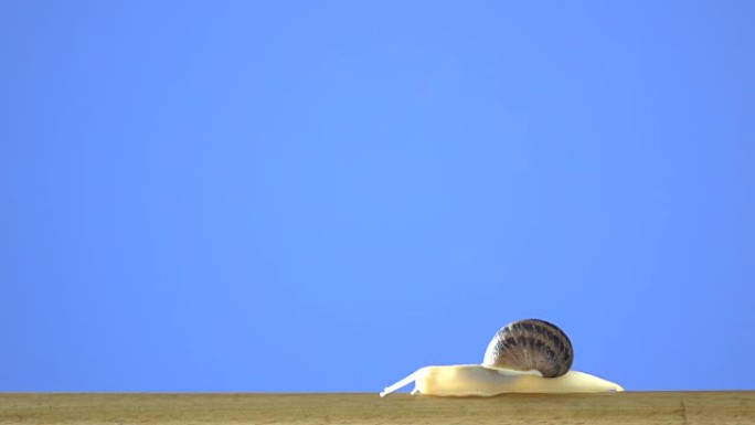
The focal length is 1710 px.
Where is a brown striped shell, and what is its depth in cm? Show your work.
Position in the image: (530, 348)
Opposite edges: (488, 346), (573, 351)
Size in the image = √((573 - 488)² + (351 - 346)²) = 85 px
Actual size ≈ 2.8 cm
Distance from the camera = focal length × actual size / size in the image = 1710 × 2.8 / 85 = 56.3 cm
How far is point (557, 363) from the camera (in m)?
0.56
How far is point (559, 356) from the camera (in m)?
0.56
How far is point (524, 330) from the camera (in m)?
0.57
